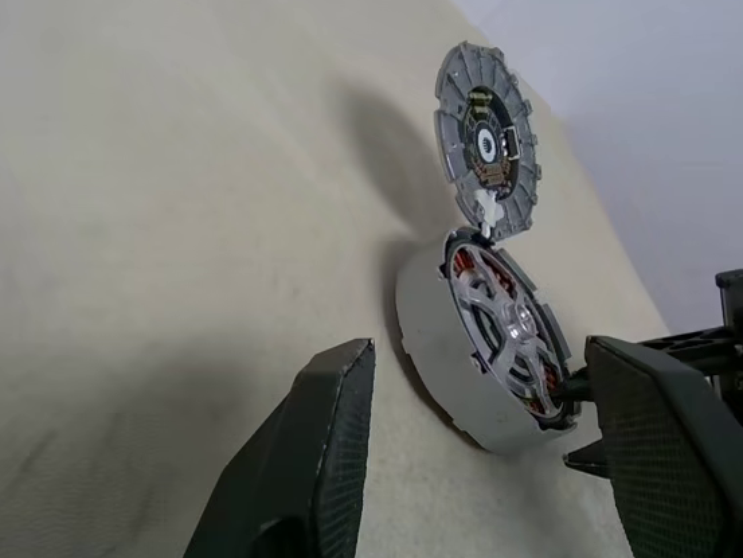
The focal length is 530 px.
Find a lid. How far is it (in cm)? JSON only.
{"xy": [485, 136], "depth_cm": 21.1}
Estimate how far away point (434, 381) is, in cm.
16.4
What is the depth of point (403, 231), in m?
0.211
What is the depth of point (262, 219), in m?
0.149
